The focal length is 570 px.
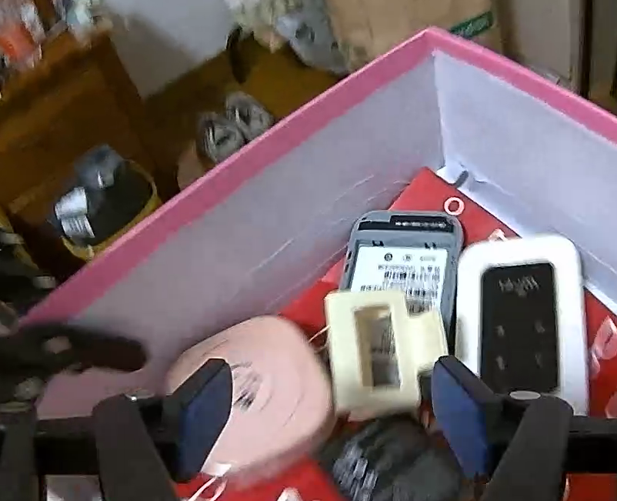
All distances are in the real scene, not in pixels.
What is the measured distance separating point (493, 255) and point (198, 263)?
0.460ft

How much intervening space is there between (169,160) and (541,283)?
3.527ft

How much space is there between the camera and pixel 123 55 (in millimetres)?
1420

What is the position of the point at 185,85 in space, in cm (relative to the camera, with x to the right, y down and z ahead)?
(-35.6, -47.2, 157.3)

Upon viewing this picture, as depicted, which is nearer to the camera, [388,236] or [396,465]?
[396,465]

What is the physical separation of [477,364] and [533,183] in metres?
0.09

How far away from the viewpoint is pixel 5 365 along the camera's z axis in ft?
0.61

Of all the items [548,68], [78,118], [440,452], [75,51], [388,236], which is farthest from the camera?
[548,68]

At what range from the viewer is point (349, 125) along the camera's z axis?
267mm

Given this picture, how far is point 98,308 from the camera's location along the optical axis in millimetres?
237

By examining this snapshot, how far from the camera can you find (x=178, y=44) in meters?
1.50

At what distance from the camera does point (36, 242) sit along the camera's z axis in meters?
1.13

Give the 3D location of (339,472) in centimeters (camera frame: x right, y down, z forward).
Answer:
(1.3, 9.8, 24.0)

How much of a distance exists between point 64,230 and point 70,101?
0.826 feet

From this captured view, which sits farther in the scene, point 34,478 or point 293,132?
point 293,132

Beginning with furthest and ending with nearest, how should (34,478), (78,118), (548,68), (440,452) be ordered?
(548,68) → (78,118) → (440,452) → (34,478)

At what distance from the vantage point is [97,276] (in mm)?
228

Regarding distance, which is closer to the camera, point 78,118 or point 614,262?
point 614,262

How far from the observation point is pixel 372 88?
0.856ft

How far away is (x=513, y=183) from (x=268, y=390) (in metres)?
0.16

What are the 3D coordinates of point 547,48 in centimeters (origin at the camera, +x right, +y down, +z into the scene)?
(53.1, -45.2, 114.7)

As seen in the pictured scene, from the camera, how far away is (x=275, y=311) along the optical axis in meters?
0.31

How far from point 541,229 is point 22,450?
0.26 meters
